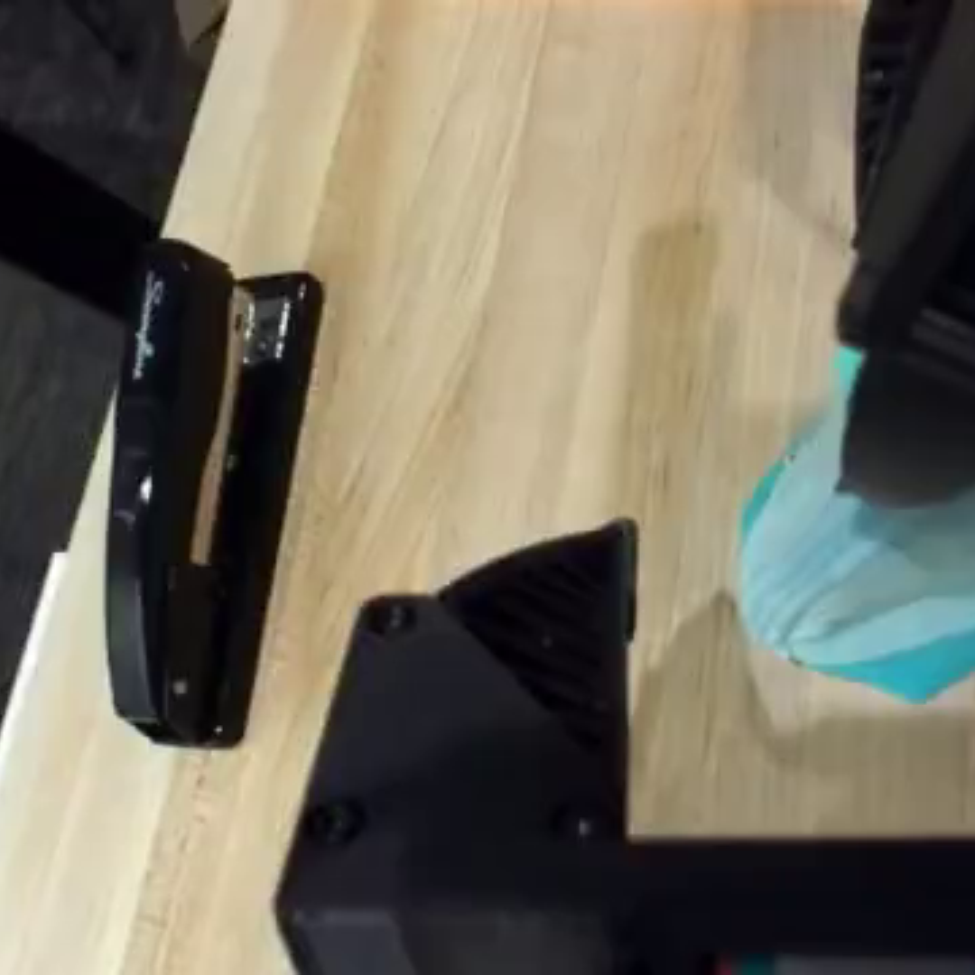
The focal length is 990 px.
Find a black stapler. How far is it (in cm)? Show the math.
Position in the image: (199, 488)
Opposite edges: (149, 738), (233, 275)
Span in the image = sqrt((233 - 149)^2 + (738 - 275)^2) = 471 px
Real span: about 16.9 cm
Depth = focal length * real span / span in the image = 990 * 16.9 / 471 = 35.5 cm
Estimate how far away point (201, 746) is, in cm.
35.1
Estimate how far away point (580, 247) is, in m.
0.36
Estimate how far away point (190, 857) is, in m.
0.35
